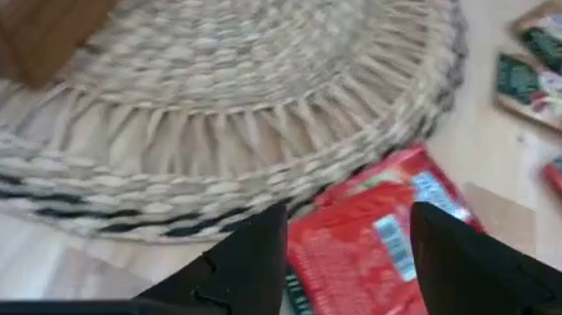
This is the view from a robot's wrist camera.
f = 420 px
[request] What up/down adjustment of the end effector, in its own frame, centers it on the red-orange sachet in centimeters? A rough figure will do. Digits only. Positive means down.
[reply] +5
